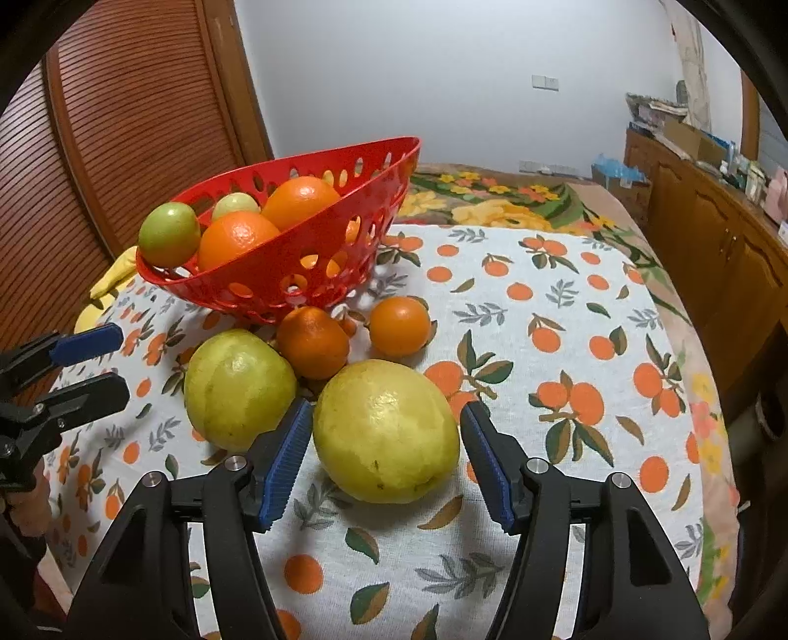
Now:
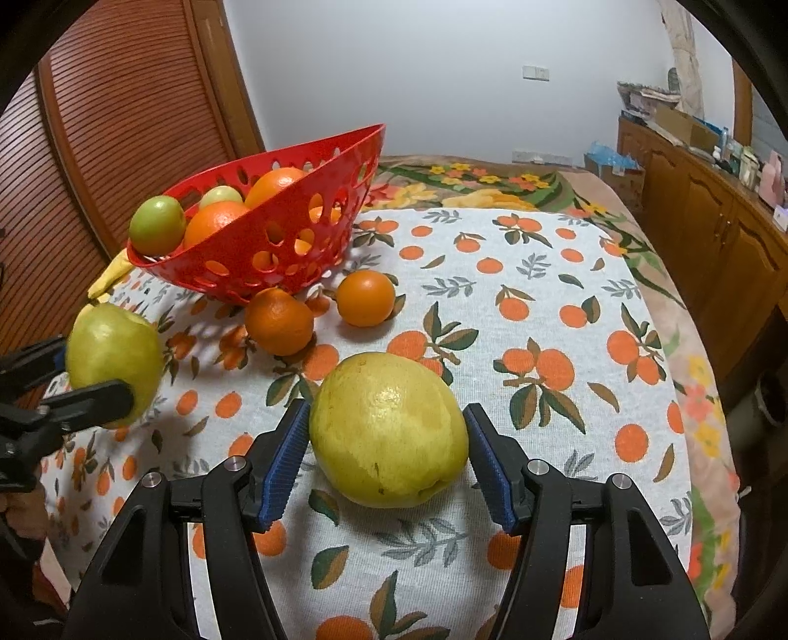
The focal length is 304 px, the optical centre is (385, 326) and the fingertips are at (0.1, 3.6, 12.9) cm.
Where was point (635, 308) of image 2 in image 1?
[658, 339]
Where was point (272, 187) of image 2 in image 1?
[294, 200]
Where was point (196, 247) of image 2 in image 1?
[220, 268]
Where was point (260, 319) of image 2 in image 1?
[296, 345]
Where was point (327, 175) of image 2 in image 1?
[364, 194]
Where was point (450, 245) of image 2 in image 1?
[479, 267]
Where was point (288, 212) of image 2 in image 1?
[323, 235]
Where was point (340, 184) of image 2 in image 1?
[377, 205]
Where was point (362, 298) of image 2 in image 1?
[397, 327]
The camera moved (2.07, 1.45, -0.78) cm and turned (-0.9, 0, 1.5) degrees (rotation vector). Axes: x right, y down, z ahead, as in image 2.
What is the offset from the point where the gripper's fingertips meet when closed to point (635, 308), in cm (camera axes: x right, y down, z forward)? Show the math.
Same point in image 1: (658, 339)
Lens distortion: too large to triangulate
Estimated depth: about 16.1 cm
Right of the camera: about 17.7 cm
Down from the camera: about -1.3 cm
Offset = (right, down, depth) - fingertips = (17.7, -1.3, 16.1) - (0.1, 3.6, 12.9) = (17.6, -4.9, 3.2) cm
Is that point where the fingertips would close? no
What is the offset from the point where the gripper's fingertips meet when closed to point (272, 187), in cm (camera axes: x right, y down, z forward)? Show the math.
Same point in image 1: (294, 200)
Lens distortion: too large to triangulate
Estimated depth: about 24.5 cm
Right of the camera: about -10.4 cm
Down from the camera: about -12.8 cm
Offset = (right, down, depth) - fingertips = (-10.4, -12.8, 24.5) - (0.1, 3.6, 12.9) = (-10.5, -16.4, 11.6) cm
Is that point where the fingertips would close? no
